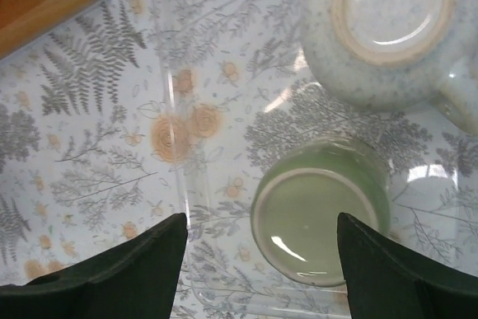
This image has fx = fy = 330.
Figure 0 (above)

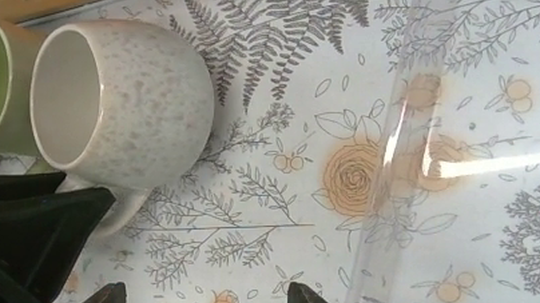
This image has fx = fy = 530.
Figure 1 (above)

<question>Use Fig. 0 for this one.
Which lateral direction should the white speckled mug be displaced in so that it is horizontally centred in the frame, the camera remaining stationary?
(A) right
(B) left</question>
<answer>B</answer>
